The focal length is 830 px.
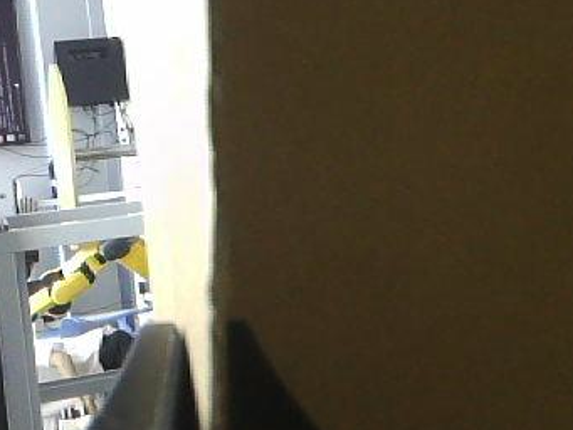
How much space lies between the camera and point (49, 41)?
18.043 feet

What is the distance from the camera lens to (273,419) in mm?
90

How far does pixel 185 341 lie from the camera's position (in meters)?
0.110

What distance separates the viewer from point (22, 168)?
553.9 centimetres

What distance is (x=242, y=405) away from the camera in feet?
0.305

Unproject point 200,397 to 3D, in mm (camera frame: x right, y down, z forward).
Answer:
(-10, 22, 100)

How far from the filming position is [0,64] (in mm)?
5396

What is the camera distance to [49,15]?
5483 millimetres

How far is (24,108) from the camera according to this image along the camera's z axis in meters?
5.474

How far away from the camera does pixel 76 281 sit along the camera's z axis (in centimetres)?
321.0
